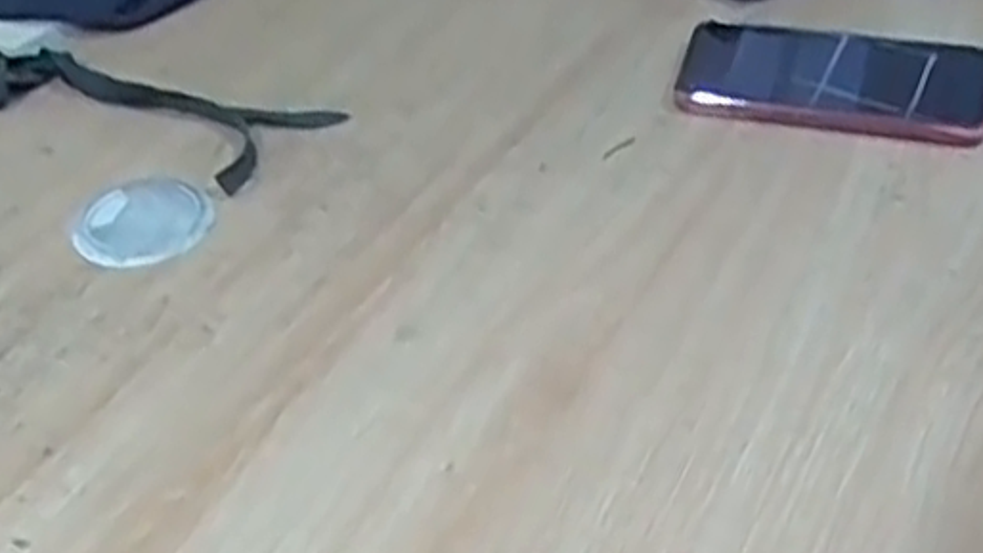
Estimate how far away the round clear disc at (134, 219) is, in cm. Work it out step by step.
Edges: (73, 247), (213, 202)
Real span ~ 7.3 cm
Span in the image = sqrt((213 - 73)**2 + (247 - 202)**2) = 147 px
Focal length ~ 1180 px
Distance = focal length * real span / span in the image = 1180 * 7.3 / 147 = 58.6 cm
